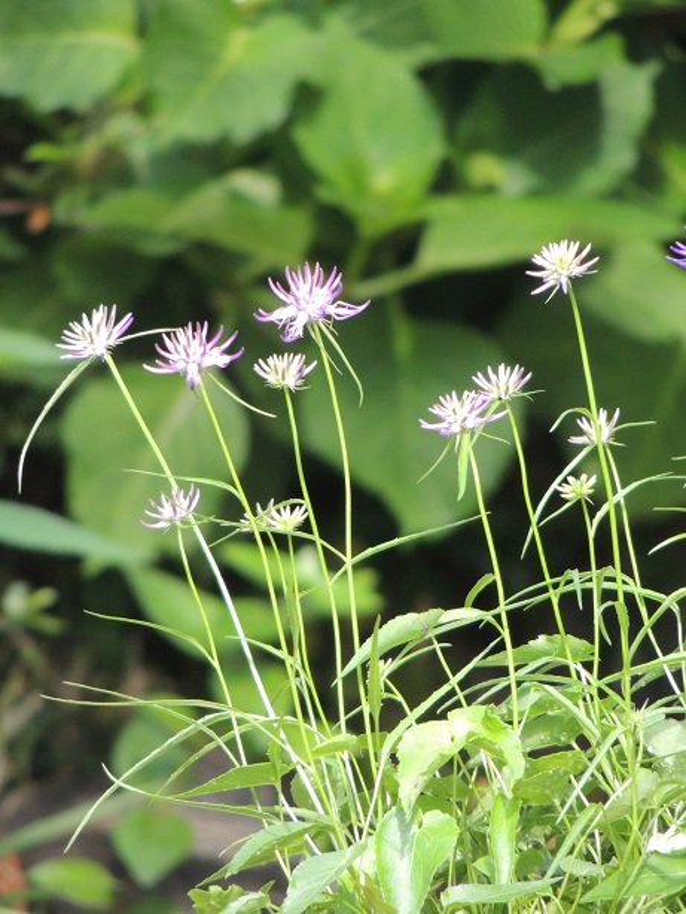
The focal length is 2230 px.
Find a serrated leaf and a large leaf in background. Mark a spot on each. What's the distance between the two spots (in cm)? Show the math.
Serrated leaf: at (372, 137), depth ≈ 96.7 cm
Large leaf in background: at (526, 228), depth ≈ 92.6 cm
Offset in the image plane ≈ 7.7 cm
Depth offset = 96.7 - 92.6 = 4.1 cm
Straight-line distance = √(offset in the image plane² + depth offset²) = √(7.7² + 4.1²) = 8.7 cm
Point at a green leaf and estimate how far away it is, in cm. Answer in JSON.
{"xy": [396, 416], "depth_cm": 97.3}
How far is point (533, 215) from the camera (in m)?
0.930
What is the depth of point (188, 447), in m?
0.984
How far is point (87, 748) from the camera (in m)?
1.057
